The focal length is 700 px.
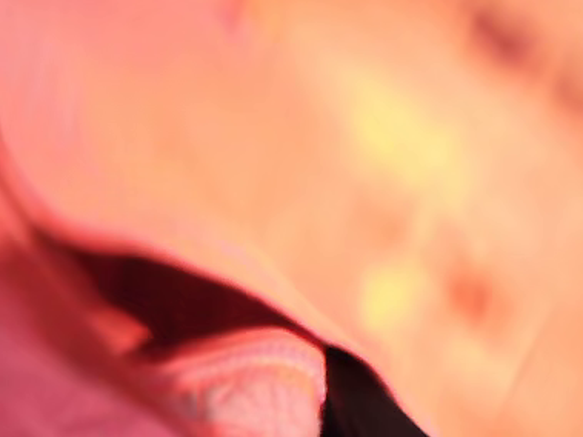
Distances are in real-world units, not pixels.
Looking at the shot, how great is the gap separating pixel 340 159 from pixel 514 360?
0.115 m

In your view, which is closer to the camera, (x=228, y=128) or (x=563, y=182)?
(x=228, y=128)

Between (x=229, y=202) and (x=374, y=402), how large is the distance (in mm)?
176

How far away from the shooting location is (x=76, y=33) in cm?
25.4

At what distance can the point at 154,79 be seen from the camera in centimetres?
26.8

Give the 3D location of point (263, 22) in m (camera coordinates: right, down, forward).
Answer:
(-0.012, -0.088, 0.314)

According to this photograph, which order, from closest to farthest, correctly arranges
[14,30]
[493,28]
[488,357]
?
1. [14,30]
2. [488,357]
3. [493,28]

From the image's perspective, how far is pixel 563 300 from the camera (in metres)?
0.319

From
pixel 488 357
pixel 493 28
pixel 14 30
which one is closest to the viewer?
pixel 14 30

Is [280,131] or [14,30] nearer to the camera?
[14,30]

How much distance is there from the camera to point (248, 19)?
307mm

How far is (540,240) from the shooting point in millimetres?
327

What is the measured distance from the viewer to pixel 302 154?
300 millimetres

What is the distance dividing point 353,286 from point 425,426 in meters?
0.062

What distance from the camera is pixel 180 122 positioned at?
0.882ft

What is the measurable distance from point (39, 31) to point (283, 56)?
108 mm

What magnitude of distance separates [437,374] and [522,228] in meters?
0.087

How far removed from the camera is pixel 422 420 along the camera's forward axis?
0.903 feet

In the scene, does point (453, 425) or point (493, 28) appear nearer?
point (453, 425)

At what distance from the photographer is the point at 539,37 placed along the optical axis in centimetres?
37.6

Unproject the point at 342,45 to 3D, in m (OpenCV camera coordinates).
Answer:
(0.024, -0.082, 0.330)

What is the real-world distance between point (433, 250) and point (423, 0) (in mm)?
136

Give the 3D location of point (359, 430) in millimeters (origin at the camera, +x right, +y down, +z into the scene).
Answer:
(9, 29, 95)
